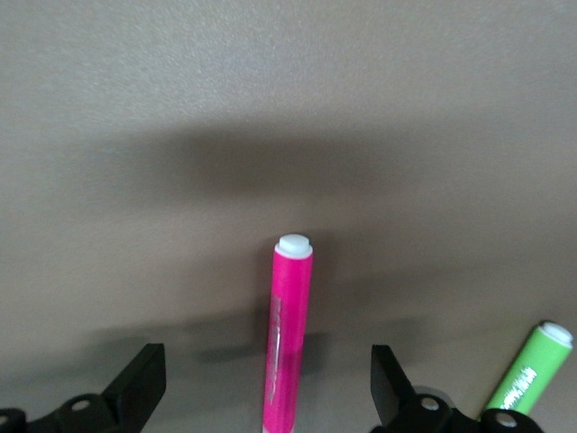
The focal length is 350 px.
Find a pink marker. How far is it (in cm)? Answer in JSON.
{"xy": [290, 335], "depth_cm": 14.8}
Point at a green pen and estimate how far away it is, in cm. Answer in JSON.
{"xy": [530, 370], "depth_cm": 17.5}
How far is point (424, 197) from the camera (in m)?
0.150
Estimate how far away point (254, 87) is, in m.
0.128
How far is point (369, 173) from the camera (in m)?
0.144
